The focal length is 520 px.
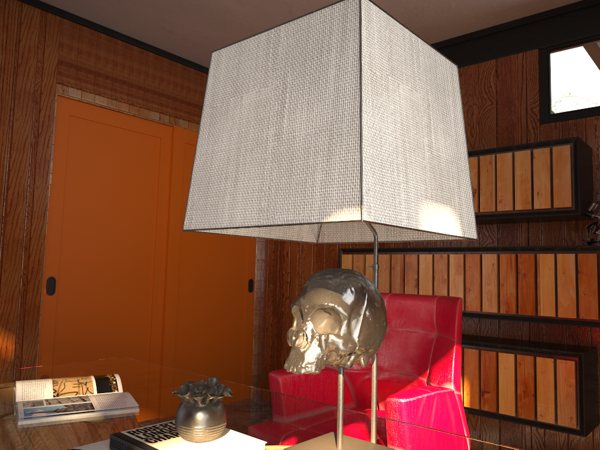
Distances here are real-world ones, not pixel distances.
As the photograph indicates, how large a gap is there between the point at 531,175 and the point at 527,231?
1.34ft

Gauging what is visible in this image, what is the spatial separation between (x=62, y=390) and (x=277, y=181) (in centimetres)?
129

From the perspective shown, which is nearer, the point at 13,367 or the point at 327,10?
the point at 327,10

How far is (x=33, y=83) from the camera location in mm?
3006

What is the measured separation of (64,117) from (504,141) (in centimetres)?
267

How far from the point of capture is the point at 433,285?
9.90 feet

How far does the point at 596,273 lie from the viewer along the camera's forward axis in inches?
96.6

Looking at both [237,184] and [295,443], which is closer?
[237,184]

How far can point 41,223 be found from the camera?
301 centimetres

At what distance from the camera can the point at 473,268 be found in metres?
2.84

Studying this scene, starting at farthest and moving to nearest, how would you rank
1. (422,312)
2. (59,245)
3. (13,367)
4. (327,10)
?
(59,245) > (13,367) > (422,312) > (327,10)

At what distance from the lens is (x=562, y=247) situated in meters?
2.58

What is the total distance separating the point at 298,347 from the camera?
713mm

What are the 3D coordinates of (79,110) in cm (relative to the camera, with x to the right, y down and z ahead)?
(-138, -72, 325)

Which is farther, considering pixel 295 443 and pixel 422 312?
pixel 422 312

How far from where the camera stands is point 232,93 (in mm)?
739

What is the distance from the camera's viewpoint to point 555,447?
279cm

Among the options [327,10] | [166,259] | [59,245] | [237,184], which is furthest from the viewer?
[166,259]

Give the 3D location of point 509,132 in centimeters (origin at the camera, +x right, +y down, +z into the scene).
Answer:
(125, -55, 310)

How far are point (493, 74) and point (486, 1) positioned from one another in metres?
0.45

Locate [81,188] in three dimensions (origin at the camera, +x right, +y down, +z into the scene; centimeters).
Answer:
(-137, -23, 325)

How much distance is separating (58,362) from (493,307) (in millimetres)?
2521

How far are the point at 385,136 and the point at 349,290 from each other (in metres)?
0.23
